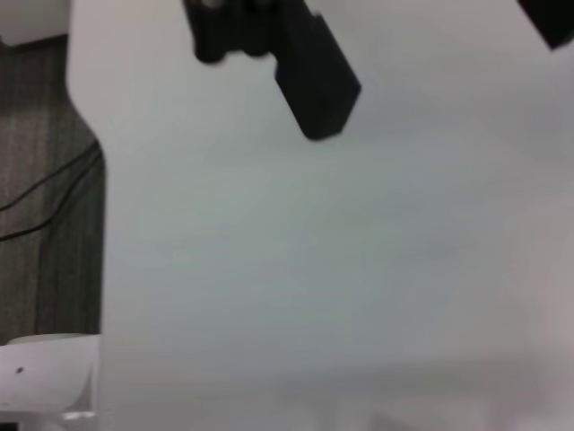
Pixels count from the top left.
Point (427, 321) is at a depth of 229mm.
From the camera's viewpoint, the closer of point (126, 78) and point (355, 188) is point (355, 188).
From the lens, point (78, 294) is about 1046mm away.
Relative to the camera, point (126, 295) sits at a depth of 252mm.
